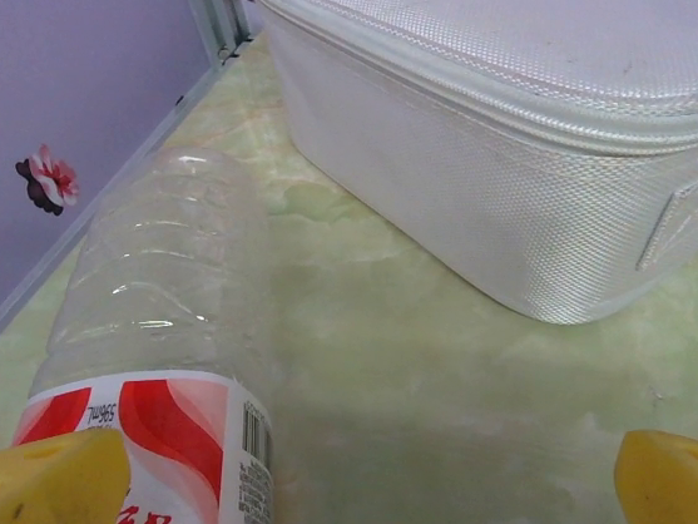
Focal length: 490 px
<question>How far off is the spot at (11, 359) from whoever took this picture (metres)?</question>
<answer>~0.213 m</answer>
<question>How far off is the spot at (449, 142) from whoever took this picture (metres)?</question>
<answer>~0.163 m</answer>
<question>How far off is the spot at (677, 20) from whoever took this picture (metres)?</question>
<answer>~0.145 m</answer>
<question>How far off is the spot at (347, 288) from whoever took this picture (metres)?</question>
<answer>~0.212 m</answer>
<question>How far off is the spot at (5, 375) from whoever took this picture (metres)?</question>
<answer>~0.208 m</answer>
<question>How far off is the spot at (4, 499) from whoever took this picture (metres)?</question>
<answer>~0.062 m</answer>
